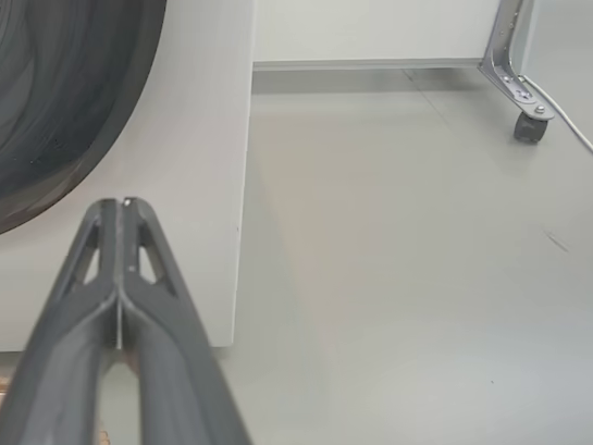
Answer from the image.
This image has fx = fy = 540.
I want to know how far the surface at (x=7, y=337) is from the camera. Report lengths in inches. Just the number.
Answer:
21.1
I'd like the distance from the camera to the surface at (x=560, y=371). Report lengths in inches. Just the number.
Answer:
27.8
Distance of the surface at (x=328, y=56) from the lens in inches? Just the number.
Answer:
44.1
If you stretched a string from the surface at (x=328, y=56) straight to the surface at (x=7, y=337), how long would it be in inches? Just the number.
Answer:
32.8
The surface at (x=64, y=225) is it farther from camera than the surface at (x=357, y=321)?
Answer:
Nope.
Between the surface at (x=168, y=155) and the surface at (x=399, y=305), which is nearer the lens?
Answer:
surface at (x=168, y=155)
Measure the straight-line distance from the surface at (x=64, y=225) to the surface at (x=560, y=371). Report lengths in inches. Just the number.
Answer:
22.8
